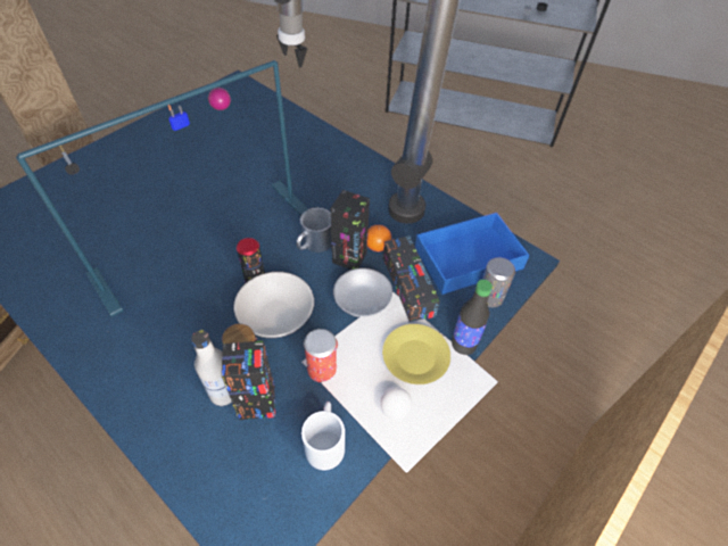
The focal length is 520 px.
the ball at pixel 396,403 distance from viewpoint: 1.0 m
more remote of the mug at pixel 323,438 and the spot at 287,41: the spot at 287,41
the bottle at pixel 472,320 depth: 1.1 m
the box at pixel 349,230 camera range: 1.2 m
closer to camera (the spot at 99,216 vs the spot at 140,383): the spot at 140,383
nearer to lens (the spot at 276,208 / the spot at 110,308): the spot at 110,308
